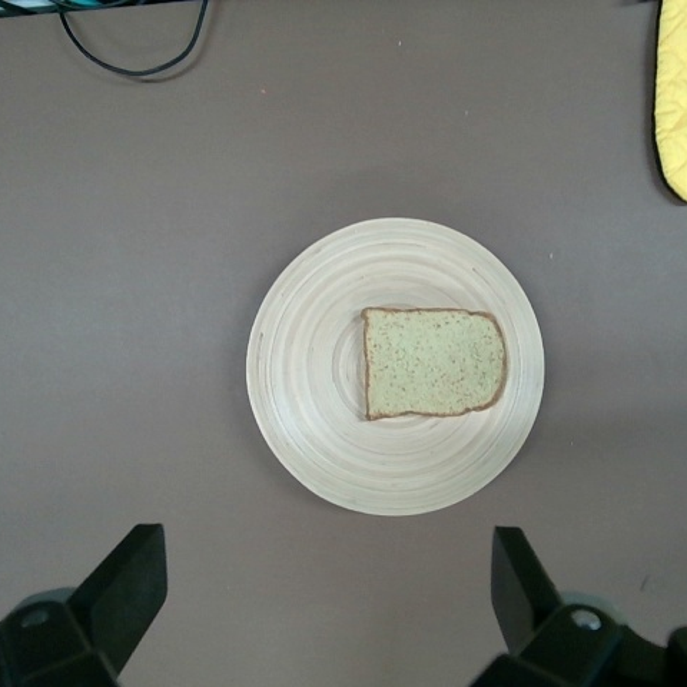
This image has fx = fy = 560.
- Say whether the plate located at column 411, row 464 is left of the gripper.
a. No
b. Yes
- a
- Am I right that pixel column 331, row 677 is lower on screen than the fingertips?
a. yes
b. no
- a
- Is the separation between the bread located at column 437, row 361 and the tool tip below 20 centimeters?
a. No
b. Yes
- a
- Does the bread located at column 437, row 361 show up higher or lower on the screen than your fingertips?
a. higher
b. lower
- a
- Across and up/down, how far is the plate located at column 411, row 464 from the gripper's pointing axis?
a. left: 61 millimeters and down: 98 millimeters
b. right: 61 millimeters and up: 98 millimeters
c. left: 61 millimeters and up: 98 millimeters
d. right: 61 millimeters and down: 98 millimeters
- d
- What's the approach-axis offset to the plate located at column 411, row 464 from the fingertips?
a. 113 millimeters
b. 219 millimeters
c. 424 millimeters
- c
